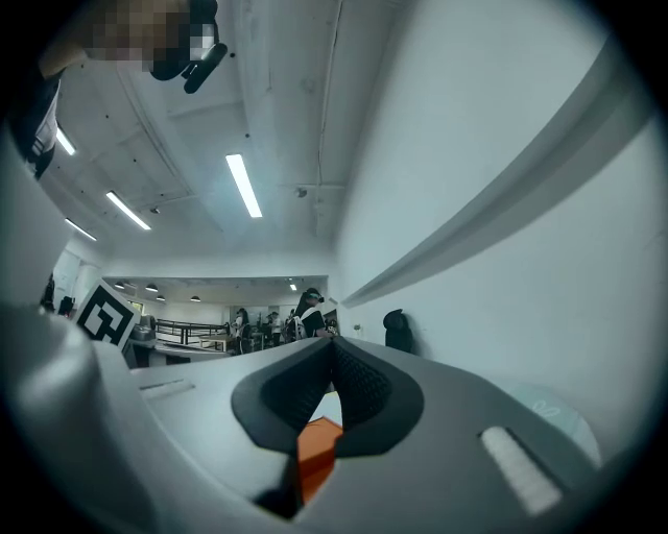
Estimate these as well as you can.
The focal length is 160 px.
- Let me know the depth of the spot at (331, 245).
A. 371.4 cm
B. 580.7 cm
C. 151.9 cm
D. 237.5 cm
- A
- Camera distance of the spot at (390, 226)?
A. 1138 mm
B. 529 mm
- A
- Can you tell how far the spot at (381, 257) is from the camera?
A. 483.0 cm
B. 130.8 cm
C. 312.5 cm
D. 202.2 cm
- B
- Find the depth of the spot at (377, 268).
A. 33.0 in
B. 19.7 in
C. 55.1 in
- C
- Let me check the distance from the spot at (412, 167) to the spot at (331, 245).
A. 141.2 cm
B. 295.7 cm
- B
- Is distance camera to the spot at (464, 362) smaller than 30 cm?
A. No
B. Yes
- A
